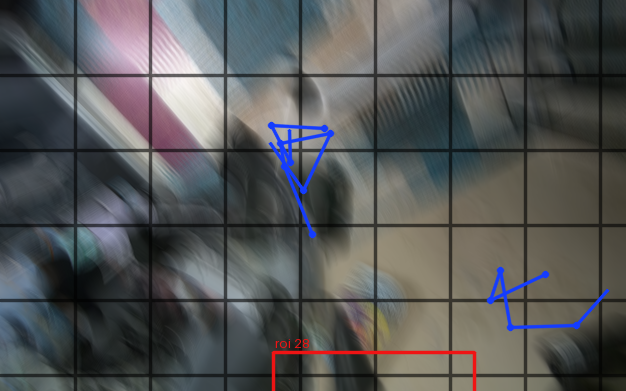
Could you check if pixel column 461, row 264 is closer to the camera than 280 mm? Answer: No.
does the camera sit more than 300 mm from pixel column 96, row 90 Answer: Yes.
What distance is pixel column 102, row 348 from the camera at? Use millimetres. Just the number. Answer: 2142
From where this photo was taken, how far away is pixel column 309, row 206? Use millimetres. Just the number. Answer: 131
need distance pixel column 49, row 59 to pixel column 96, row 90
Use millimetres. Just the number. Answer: 120
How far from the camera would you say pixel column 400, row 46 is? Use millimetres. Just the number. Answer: 474
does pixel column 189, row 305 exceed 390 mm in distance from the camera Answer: Yes.
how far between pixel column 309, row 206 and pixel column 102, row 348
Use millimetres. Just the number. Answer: 3179
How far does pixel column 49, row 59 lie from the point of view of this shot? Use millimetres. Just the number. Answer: 580
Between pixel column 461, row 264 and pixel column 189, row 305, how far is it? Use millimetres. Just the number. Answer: 804
